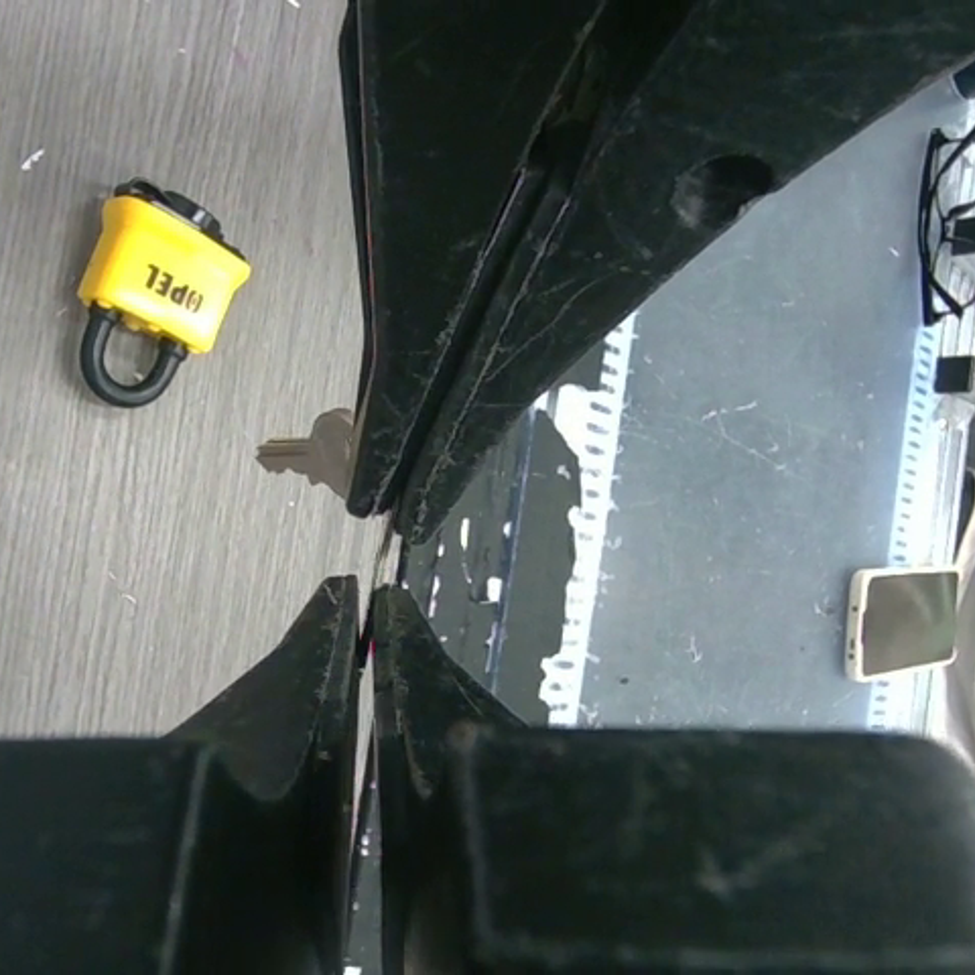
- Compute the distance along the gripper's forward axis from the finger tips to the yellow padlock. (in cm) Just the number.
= 15.3
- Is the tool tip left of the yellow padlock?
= no
